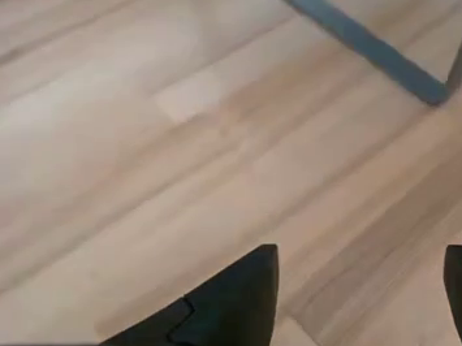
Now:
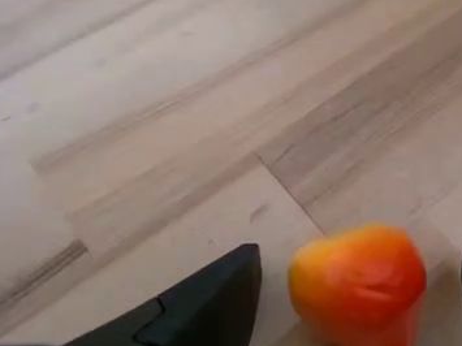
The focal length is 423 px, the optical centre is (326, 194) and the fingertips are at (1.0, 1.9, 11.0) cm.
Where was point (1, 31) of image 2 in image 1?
[69, 207]
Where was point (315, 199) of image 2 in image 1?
[336, 344]
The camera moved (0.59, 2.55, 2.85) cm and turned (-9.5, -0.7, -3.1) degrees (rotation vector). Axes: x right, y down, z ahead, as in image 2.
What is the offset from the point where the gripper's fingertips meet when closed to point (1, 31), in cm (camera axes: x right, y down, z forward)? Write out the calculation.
In image 1: (69, 207)
Lens distortion: small
Corrected for the turn = (69, 207) rotated by (9.5, 0.7, 3.1) degrees = (75, 123)
Shift in y = 123 − 31 = 92 px
Pixels from centre = 123 − 194 = -71 px
Depth = (focal length × move down − pixels from centre × move ahead) ÷ shift = (423 × 2.55 − (-71) × 2.85) ÷ 92 = (1078.65 − (-202.35)) ÷ 92 = 1281 ÷ 92 = 13.9 cm
Right of the camera = (x − centre x) × depth ÷ focal length = (1 − 326) × 13.9 ÷ 423 = -10.7 cm
Down from the camera = (y − centre y) × depth ÷ focal length = (31 − 194) × 13.9 ÷ 423 = -5.4 cm
Offset = (right, down, depth) − fingertips = (-10.7, -5.4, 13.9) − (1.0, 1.9, 11.0) = (-11.7, -7.3, 2.9) cm
If I closed now, would that point be between the fingertips? no
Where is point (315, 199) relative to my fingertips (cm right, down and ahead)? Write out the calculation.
In image 1: (336, 344)
Lens distortion: small
Corrected for the turn = (336, 344) rotated by (9.5, 0.7, 3.1) degrees = (335, 269)
Shift in y = 269 − 199 = 70 px
Pixels from centre = 269 − 194 = 75 px
Depth = (focal length × move down − pixels from centre × move ahead) ÷ shift = (423 × 2.55 − 75 × 2.85) ÷ 70 = (1078.65 − 213.75) ÷ 70 = 864.9 ÷ 70 = 12.4 cm
Right of the camera = (x − centre x) × depth ÷ focal length = (315 − 326) × 12.4 ÷ 423 = -0.3 cm
Down from the camera = (y − centre y) × depth ÷ focal length = (199 − 194) × 12.4 ÷ 423 = 0.1 cm
Offset = (right, down, depth) − fingertips = (-0.3, 0.1, 12.4) − (1.0, 1.9, 11.0) = (-1.3, -1.8, 1.4) cm
If I closed now, would that point be between the fingertips? no
